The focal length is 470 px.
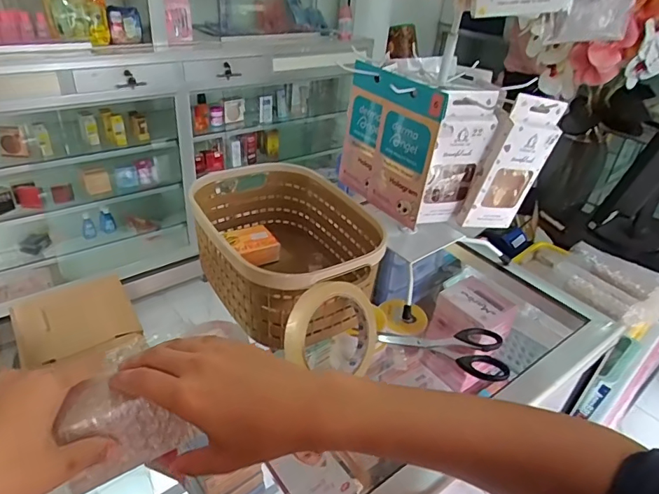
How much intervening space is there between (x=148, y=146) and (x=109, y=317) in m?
1.530

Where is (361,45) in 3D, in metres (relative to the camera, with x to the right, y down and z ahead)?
(0.151, -0.948, 2.190)

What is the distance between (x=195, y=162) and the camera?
1.868 metres

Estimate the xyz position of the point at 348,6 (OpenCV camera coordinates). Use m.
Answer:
(0.086, -1.106, 2.144)

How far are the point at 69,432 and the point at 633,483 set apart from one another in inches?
13.56

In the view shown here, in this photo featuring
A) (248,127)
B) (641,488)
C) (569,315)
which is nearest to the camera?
(641,488)

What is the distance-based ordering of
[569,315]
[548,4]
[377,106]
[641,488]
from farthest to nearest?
[569,315] > [377,106] > [548,4] > [641,488]

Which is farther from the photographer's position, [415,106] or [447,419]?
[415,106]

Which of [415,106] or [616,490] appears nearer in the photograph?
[616,490]

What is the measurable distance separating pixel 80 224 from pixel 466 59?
2125 millimetres

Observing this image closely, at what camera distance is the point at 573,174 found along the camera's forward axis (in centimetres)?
121.3

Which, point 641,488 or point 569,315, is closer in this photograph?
point 641,488

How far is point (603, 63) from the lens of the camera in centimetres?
98.9

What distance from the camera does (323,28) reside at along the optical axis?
86.78 inches

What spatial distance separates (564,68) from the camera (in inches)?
42.29

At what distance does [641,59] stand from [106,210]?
1743mm

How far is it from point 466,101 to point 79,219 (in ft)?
5.519

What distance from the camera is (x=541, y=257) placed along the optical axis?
959mm

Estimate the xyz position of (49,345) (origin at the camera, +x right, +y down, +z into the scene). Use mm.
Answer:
(-249, 88, 410)

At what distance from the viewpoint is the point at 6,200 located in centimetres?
155.3

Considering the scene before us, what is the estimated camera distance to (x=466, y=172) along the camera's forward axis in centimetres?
48.6

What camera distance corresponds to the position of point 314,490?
565 mm

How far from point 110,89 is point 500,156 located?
1.494 meters
